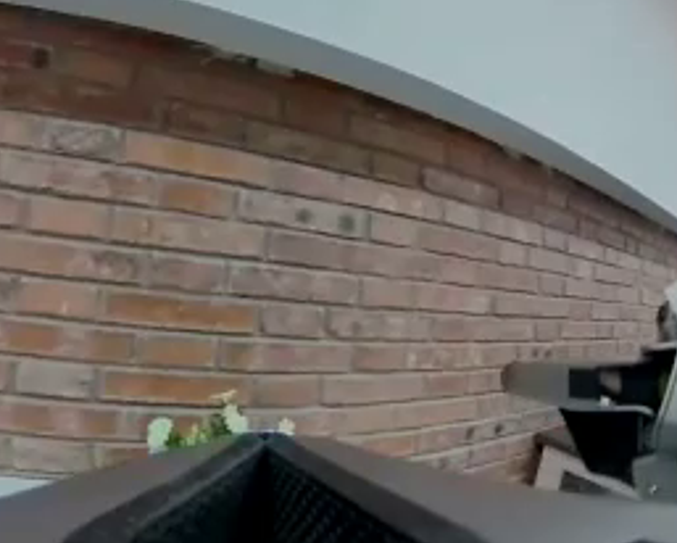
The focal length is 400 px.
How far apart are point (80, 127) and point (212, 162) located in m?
0.202

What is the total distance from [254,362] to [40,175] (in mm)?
426

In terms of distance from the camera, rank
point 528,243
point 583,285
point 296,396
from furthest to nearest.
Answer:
point 583,285, point 528,243, point 296,396

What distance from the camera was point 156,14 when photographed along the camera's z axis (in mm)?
422

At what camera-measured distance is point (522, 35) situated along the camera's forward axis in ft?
2.380

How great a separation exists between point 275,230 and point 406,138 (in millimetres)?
328

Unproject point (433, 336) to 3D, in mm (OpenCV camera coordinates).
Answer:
(190, 129, 802)

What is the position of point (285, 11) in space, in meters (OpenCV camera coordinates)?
(-0.058, -0.344, 0.462)

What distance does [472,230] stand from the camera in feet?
2.790

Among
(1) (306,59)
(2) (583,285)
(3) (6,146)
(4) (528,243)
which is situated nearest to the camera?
(3) (6,146)

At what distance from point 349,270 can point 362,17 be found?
1.330ft

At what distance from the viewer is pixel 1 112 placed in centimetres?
39.8

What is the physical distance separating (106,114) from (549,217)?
3.362ft

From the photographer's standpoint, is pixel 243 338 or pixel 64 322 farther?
pixel 243 338

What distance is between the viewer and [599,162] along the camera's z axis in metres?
0.886

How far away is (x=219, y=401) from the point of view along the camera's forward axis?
585 millimetres

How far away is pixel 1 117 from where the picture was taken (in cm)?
39.8

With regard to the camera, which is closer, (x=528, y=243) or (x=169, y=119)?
(x=169, y=119)

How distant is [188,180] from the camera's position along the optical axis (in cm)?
54.4

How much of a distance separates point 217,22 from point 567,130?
74.6 centimetres

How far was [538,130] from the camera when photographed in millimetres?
745

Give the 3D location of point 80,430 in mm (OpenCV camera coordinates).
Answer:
(-360, 240, 476)

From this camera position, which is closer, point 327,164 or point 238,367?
point 238,367
